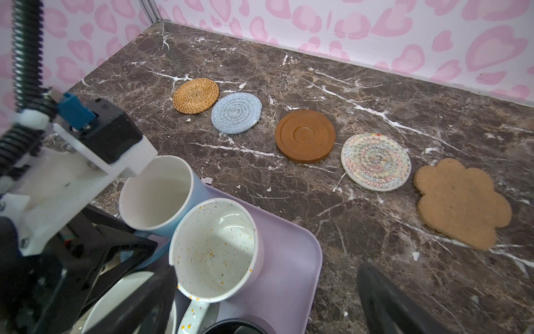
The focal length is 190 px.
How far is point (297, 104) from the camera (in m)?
0.395
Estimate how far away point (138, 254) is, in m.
0.191
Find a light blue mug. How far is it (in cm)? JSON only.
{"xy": [158, 196], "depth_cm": 24.9}
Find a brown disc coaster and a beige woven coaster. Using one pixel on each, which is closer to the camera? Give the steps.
Brown disc coaster: at (304, 134), depth: about 34.8 cm
Beige woven coaster: at (195, 96), depth: about 42.5 cm
Compare the depths: 34.8 < 42.5
Answer: brown disc coaster
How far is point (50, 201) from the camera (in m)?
0.117
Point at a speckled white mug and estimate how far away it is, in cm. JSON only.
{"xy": [215, 253], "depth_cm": 26.9}
